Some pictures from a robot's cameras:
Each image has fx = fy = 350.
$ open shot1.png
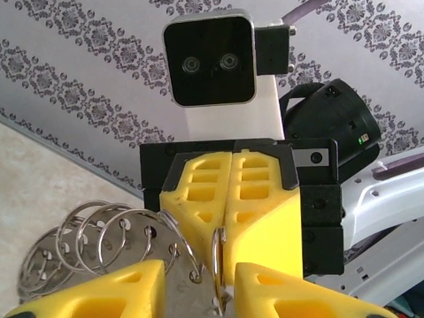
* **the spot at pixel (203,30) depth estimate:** 16.2 centimetres
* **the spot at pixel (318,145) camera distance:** 18.3 centimetres
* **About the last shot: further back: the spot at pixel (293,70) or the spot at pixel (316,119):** the spot at pixel (293,70)
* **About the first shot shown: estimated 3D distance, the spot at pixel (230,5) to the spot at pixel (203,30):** 47.3 centimetres
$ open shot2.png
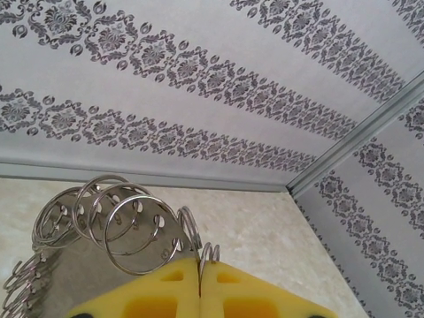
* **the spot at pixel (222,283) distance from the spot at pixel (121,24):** 36.4 centimetres
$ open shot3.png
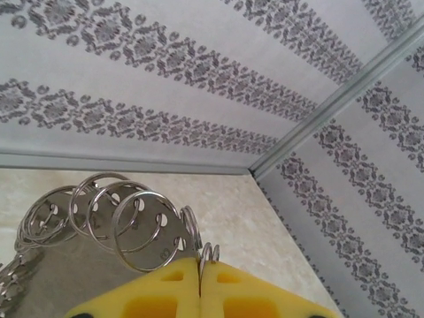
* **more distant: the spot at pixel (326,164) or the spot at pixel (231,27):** the spot at pixel (326,164)
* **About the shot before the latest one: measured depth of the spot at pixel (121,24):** 37.9 centimetres
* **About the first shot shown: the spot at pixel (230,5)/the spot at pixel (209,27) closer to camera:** the spot at pixel (209,27)
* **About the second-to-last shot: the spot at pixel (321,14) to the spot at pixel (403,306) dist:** 67.4 centimetres
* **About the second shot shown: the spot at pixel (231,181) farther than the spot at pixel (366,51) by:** 15.9 centimetres
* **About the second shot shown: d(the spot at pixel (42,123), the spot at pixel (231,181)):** 46.0 centimetres
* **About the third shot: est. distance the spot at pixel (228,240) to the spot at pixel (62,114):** 37.2 centimetres
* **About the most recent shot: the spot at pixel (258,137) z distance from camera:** 86.3 centimetres
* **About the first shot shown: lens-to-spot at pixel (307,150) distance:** 18.4 centimetres
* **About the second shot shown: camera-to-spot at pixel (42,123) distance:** 43.3 centimetres
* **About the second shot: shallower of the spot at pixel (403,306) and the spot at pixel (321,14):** the spot at pixel (321,14)
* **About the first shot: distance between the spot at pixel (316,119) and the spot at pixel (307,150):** 7.2 centimetres
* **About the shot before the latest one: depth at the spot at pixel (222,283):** 7.8 centimetres
